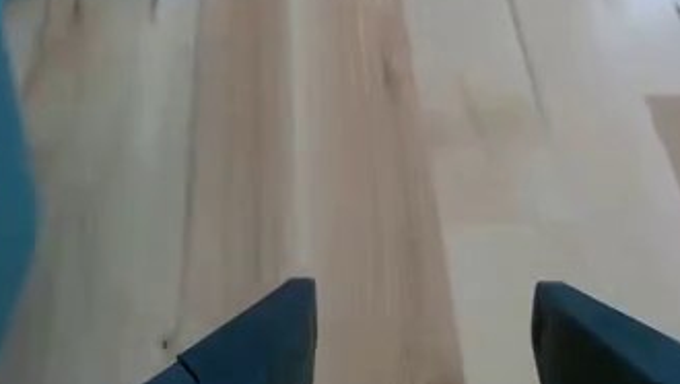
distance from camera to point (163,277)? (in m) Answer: 0.186 m or so.
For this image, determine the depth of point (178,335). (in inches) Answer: About 7.0 in from the camera.
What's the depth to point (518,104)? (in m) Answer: Looks like 0.237 m.
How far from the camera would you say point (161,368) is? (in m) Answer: Around 0.172 m.
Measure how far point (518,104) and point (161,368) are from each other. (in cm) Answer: I'd say 14.8 cm.
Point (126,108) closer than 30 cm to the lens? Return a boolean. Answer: true
